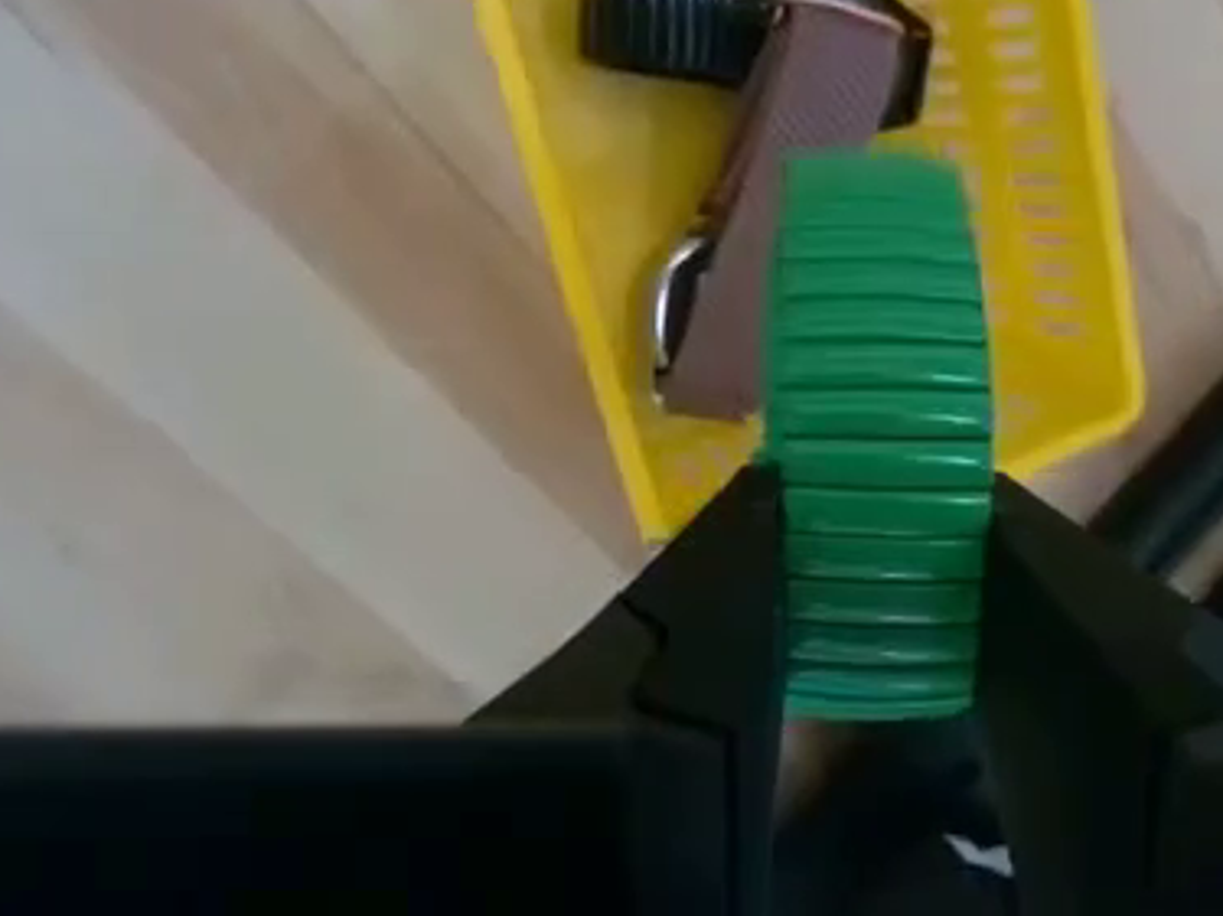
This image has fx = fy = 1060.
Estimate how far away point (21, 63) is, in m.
0.188
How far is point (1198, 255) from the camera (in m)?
0.306
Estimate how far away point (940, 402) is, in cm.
9.1
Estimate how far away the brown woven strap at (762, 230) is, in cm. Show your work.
True span ≈ 9.0 cm
Opposite edges: (690, 412), (851, 9)
Span in pixels = √((851 − 690)² + (412 − 9)²) = 434 px
Distance from the camera = focal length × true span ÷ span in pixels = 1060 × 9.0 ÷ 434 = 22.0 cm
